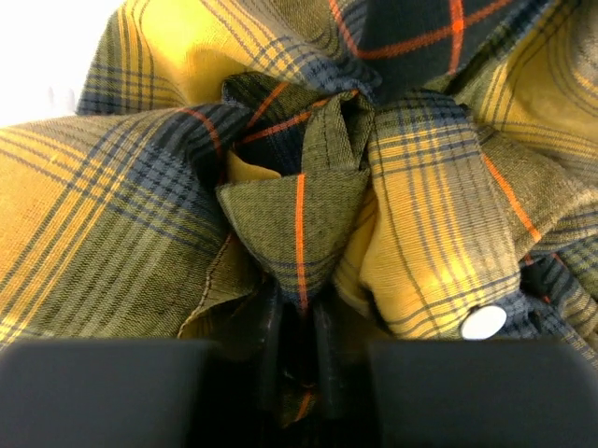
**Question:** At which pixel can you see the yellow-and-black plaid cloth shirt, and how far away, in millimeters?
**Answer:** (139, 234), 93 mm

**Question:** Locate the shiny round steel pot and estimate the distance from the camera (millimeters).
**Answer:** no shiny round steel pot visible

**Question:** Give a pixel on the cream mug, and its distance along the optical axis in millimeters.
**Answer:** not visible

